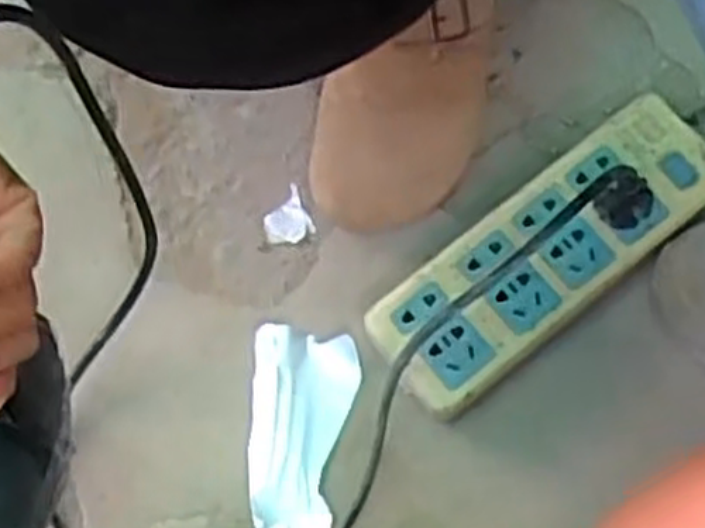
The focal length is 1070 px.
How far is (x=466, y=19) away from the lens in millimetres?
633

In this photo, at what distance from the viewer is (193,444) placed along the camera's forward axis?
63.8 cm

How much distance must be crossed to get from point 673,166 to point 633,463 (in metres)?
0.176

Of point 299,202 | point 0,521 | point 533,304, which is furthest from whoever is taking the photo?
point 299,202

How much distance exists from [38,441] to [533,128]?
0.355m

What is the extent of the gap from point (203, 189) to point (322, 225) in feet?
0.265

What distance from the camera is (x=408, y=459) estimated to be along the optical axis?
613 mm

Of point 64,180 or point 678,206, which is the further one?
point 64,180

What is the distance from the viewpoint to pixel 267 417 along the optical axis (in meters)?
0.624

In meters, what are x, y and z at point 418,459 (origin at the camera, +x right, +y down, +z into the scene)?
(0.038, 0.113, 0.615)

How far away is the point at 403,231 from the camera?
64.9 centimetres

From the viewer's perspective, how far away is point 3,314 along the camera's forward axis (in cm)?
43.6

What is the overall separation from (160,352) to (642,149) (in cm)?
31.3

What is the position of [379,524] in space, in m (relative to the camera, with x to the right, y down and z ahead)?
(0.016, 0.149, 0.607)

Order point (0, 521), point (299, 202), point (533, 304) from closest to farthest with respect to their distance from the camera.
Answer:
point (0, 521) → point (533, 304) → point (299, 202)

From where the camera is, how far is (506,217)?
61.7cm

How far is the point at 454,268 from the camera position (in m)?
0.614

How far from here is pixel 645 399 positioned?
0.614 metres

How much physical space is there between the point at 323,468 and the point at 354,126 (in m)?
0.200

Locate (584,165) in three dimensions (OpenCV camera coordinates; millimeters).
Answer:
(136, -58, 619)

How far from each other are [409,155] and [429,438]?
0.170 meters

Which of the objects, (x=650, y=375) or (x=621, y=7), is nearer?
(x=650, y=375)
